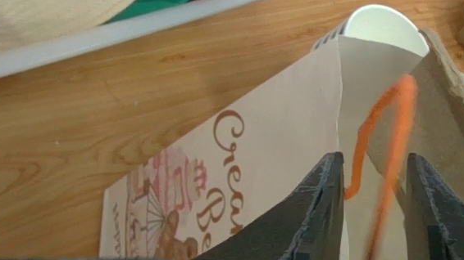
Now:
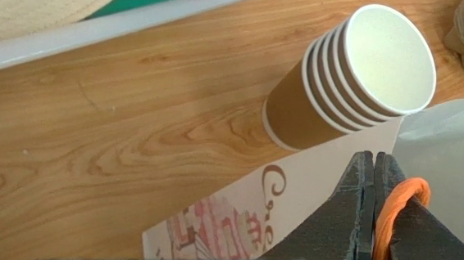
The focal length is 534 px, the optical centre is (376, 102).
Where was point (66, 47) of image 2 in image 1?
[87, 49]
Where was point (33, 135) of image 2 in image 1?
[63, 127]
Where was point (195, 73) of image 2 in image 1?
[211, 70]
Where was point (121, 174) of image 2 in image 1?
[142, 163]
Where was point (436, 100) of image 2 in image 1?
hidden
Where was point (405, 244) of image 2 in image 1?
on the gripper
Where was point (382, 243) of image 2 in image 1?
on the gripper
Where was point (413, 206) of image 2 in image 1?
on the gripper
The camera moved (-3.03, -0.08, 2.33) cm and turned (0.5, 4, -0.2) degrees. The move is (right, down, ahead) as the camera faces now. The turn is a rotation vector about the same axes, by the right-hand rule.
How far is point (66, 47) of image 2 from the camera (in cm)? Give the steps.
Same point in image 1: (87, 49)
Lens distortion: small
Corrected for the turn = (87, 49) rotated by (-0.5, -4, 0.2) degrees = (37, 50)
Parallax in x = 37 - 66 = -29 px
Pixels from centre = 37 - 376 = -339 px
Depth = (focal length * move right - pixels from centre * move ahead) / parallax = (534 * (-3.03) - (-339) * 2.33) / (-29) = (-1618.02 - (-789.87)) / (-29) = -828.15 / (-29) = 28.6 cm
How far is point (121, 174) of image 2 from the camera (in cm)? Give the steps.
Same point in image 1: (142, 163)
Lens distortion: small
Corrected for the turn = (142, 163) rotated by (-0.5, -4, 0.2) degrees = (96, 169)
Parallax in x = 96 - 121 = -25 px
Pixels from centre = 96 - 376 = -280 px
Depth = (focal length * move right - pixels from centre * move ahead) / parallax = (534 * (-3.03) - (-280) * 2.33) / (-25) = (-1618.02 - (-652.4)) / (-25) = -965.62 / (-25) = 38.6 cm
